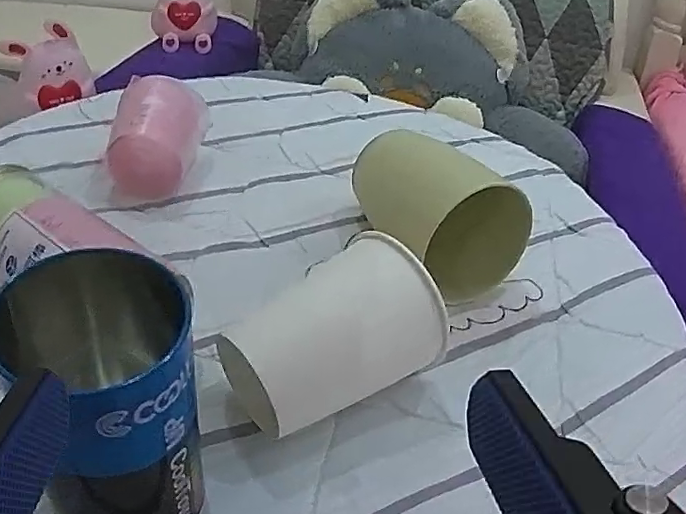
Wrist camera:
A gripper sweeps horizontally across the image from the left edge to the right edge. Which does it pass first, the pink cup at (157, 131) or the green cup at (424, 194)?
the pink cup
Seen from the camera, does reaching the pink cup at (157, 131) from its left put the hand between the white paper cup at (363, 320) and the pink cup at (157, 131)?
no
